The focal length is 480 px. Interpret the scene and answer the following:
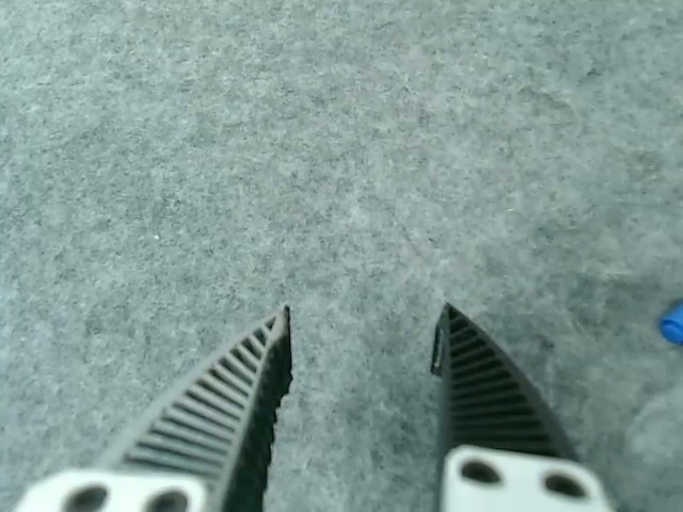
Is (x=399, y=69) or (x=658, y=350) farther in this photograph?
(x=399, y=69)

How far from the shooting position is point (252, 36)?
0.226 metres

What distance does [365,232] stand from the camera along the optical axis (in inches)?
7.45

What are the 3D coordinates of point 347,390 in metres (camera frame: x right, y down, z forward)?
(0.002, 0.046, 0.170)

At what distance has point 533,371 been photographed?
0.547 ft

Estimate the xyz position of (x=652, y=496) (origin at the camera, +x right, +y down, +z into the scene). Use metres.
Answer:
(0.098, 0.074, 0.151)

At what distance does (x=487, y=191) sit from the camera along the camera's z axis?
18.9 centimetres

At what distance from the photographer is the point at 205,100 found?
0.715 ft

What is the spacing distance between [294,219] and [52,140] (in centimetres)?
12.0

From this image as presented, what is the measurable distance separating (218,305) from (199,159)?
0.218 feet

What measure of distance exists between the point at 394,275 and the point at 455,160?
5.5cm

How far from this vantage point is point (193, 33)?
0.756 ft

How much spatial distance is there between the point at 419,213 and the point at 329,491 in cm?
10.5

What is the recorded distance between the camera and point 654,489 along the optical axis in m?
0.151

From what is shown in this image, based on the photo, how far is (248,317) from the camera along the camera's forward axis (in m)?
0.183

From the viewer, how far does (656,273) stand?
173mm

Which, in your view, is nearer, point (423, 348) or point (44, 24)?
point (423, 348)

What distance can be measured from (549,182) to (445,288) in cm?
5.9

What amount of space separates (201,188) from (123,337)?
2.65 inches

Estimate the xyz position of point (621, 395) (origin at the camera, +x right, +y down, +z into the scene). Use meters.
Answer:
(0.093, 0.045, 0.161)

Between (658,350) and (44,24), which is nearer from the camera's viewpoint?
(658,350)
